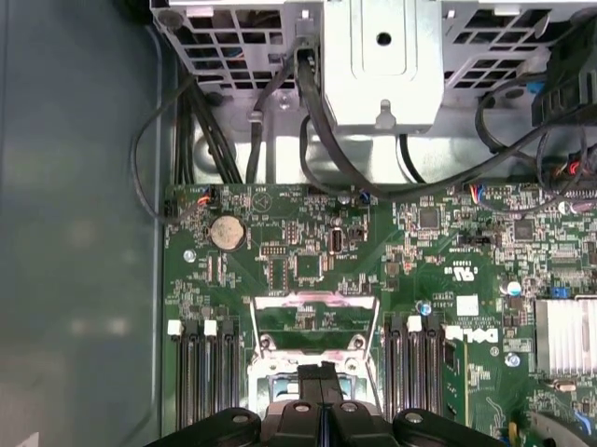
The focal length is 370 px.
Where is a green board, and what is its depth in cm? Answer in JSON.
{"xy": [257, 264], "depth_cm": 22.6}
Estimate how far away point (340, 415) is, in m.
0.105
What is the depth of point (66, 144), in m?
0.137
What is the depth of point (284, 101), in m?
0.242
